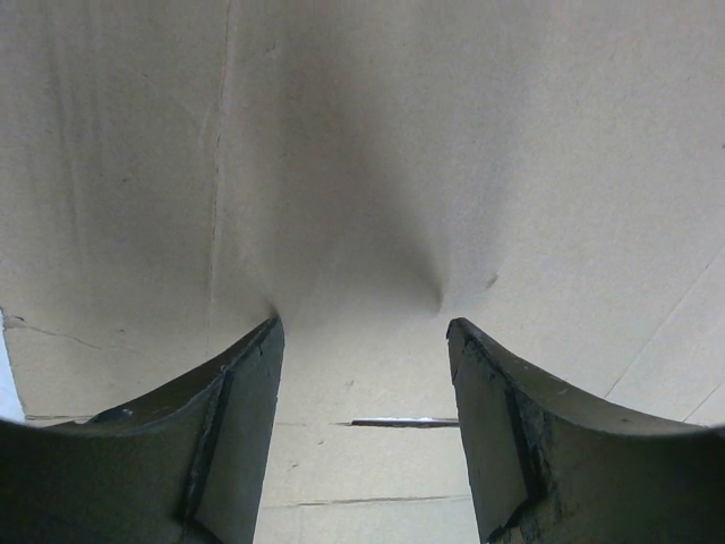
**Depth reading at point x=262, y=200?**
4.9 inches

**distance camera point x=8, y=254**
4.8 inches

**Along the viewing direction, how far away is point x=518, y=296?**
6.3 inches

**Is the distance from the camera to point x=615, y=338 smaller than the distance from the camera to point x=188, y=71?**
no

**Camera-to-point x=18, y=181 range?**
4.4 inches

**how far away is point x=188, y=71 from point x=502, y=195**
3.6 inches

**What's the range from the camera to point x=502, y=195?**
5.3 inches

